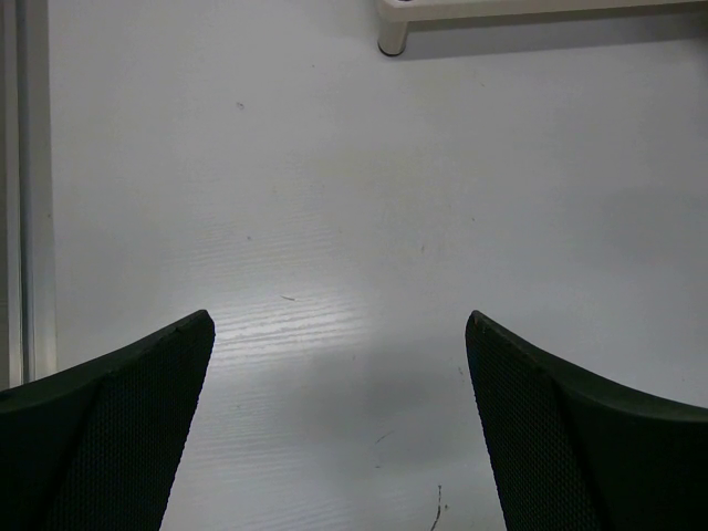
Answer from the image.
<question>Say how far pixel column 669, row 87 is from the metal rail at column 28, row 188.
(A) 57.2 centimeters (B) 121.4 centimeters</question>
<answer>A</answer>
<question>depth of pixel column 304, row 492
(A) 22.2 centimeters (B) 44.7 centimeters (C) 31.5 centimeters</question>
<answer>C</answer>
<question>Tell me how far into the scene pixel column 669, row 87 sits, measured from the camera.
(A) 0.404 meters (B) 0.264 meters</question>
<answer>A</answer>
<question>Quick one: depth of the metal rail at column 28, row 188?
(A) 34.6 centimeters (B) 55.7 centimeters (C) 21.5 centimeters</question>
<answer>A</answer>
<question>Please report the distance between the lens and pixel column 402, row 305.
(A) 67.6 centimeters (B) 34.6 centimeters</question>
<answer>B</answer>
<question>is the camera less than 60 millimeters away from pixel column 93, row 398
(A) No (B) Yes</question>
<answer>A</answer>
